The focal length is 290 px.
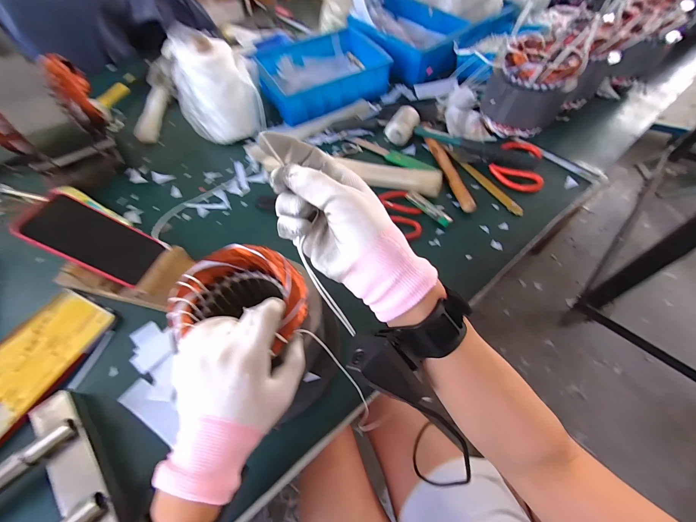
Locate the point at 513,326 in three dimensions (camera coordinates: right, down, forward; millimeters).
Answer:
(632, 250, 1123)

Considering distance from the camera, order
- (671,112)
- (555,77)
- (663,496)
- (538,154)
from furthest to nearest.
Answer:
(671,112) → (663,496) → (538,154) → (555,77)

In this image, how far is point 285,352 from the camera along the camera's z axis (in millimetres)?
264

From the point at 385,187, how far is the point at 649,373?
1201 mm

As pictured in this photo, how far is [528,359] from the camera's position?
1.071m

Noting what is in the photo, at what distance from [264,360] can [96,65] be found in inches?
43.53

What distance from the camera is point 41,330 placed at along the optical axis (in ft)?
1.367

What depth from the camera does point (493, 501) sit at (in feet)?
1.401

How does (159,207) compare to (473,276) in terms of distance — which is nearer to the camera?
(473,276)

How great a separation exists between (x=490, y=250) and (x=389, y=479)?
0.437 m

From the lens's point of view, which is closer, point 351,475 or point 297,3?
point 351,475

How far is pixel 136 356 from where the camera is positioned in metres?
0.400

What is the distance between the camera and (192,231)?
1.705 ft

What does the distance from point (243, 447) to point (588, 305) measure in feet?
3.682

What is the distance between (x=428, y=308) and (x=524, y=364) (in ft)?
3.556

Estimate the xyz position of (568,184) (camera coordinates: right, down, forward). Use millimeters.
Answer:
(402, -140, 537)

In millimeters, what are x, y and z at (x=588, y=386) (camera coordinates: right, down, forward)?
(851, 444, 1043)

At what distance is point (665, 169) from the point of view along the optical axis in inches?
50.38

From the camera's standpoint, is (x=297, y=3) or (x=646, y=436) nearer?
(x=646, y=436)

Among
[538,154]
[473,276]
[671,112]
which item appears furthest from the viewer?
[671,112]

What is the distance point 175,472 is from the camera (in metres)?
0.213

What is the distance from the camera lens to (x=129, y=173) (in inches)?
23.52

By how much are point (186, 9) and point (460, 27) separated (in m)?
0.795
